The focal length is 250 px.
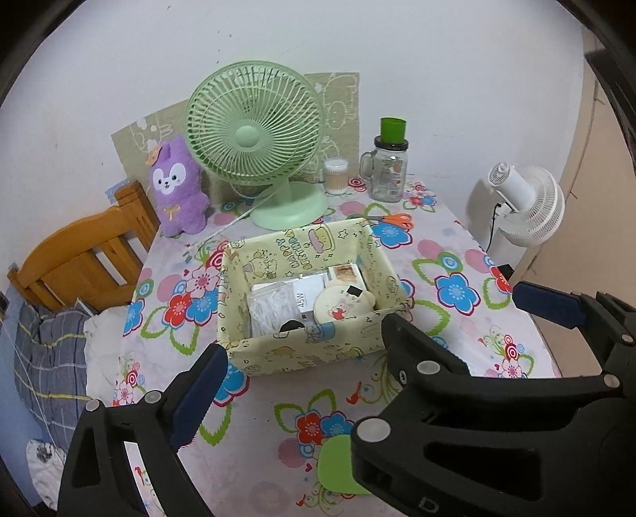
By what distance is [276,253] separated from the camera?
33.2 cm

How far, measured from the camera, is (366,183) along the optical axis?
579 millimetres

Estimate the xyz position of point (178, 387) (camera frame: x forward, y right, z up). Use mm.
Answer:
(73, -53, -41)

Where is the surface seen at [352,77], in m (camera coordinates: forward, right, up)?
(0.407, 0.070, 0.448)

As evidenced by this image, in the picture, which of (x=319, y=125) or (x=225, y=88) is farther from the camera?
(x=319, y=125)

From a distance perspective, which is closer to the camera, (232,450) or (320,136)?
(232,450)

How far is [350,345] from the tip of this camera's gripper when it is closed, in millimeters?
136

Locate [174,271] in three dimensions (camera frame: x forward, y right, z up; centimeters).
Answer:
(42.5, -29.2, 1.3)

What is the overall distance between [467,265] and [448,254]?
0.138ft

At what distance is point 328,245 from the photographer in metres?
0.342

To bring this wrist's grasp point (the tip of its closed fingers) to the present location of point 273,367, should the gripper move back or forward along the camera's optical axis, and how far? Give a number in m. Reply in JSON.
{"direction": "forward", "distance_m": 0.136}

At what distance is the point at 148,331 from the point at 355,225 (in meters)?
0.382

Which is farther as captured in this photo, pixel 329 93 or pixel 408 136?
pixel 408 136

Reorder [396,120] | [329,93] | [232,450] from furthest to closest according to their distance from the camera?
[329,93] → [396,120] → [232,450]

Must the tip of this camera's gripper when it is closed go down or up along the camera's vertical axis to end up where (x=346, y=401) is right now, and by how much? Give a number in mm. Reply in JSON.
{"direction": "down", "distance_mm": 112}

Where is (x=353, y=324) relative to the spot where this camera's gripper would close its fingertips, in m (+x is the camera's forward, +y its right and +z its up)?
(0.094, 0.030, -0.009)

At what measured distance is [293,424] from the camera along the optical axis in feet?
0.816

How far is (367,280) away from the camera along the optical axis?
0.332 m

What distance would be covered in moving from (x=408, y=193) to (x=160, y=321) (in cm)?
59.7

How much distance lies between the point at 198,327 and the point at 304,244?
8.18 inches

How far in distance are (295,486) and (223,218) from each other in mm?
534

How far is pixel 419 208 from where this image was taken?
0.500 metres

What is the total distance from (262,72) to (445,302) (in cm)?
42.0

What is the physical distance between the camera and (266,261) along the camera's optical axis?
34.0 cm

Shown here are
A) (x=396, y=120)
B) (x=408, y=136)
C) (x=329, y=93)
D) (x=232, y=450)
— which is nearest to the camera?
(x=232, y=450)

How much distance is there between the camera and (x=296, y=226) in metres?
0.476

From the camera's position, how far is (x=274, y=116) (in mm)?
270
